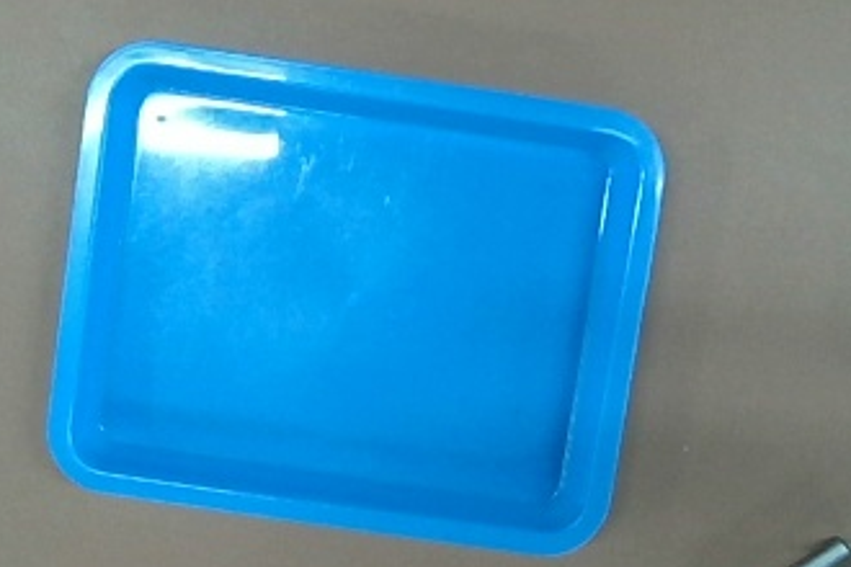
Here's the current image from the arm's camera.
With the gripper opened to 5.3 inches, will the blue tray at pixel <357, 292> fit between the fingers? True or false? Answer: False
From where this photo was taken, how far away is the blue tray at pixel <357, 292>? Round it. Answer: That's 61 centimetres.
